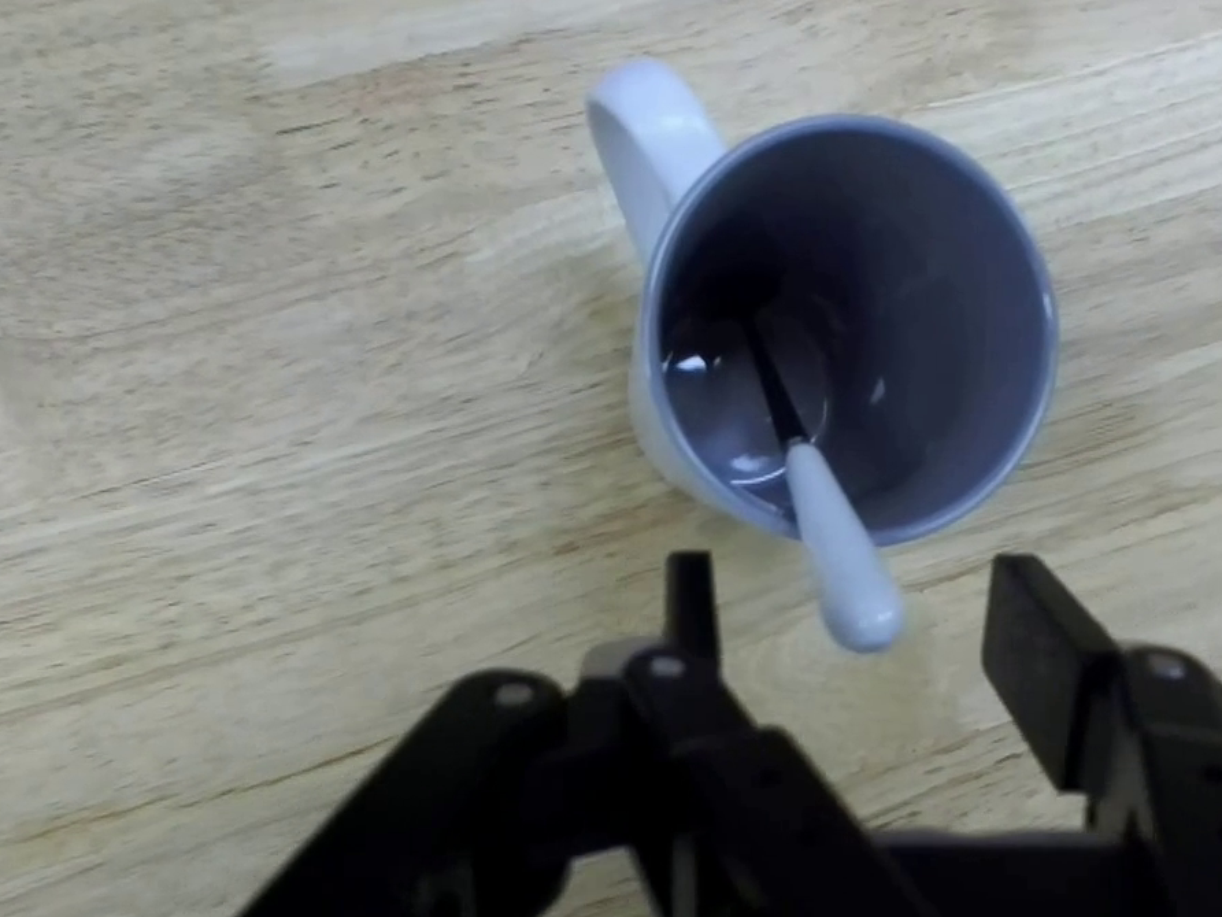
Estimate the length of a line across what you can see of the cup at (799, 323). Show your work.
Physical size ≈ 8.1 cm
Edge pixels: (749, 524), (851, 115)
Size in the image = √((851 - 749)² + (524 - 115)²) = 422 px
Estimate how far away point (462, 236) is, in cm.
31.1
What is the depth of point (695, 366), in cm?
31.4
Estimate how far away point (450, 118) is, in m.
0.31
